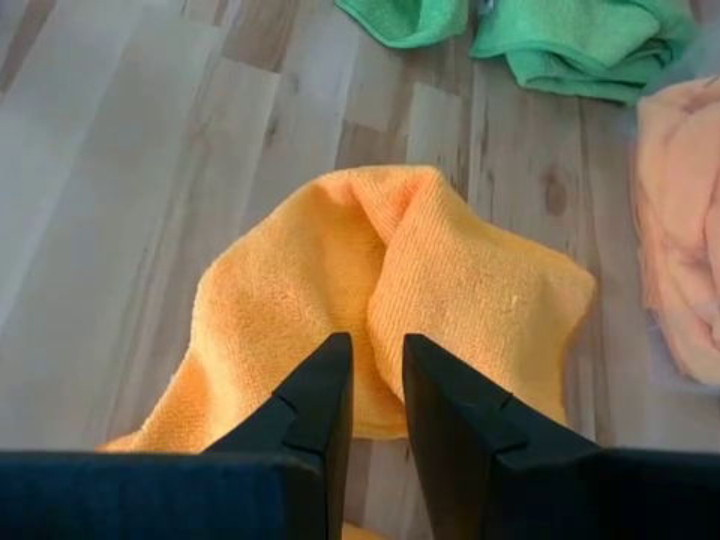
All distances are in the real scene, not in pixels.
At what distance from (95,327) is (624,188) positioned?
0.356m

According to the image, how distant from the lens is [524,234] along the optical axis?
1.039ft

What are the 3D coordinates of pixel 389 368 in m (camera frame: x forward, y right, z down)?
(0.210, 0.012, 0.042)

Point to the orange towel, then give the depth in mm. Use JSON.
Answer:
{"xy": [155, 440], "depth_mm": 185}

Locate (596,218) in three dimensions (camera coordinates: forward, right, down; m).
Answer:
(0.342, 0.163, -0.036)

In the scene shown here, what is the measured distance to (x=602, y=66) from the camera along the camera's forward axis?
13.15 inches

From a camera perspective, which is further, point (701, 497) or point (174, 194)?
point (174, 194)

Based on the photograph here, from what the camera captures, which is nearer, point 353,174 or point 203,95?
point 353,174

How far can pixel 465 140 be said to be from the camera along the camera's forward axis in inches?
12.97

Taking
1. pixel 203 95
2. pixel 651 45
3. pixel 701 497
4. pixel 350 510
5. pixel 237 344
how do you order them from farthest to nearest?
pixel 651 45 → pixel 203 95 → pixel 350 510 → pixel 237 344 → pixel 701 497

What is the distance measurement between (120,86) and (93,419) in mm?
179

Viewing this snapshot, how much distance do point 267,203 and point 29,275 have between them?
121mm

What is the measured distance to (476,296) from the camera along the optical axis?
8.72 inches

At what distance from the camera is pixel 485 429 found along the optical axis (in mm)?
66

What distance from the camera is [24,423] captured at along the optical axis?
199 mm

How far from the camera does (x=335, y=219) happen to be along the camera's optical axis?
0.830 feet

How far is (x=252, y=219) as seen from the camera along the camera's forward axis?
0.263m

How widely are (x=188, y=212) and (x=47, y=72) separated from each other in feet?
0.361
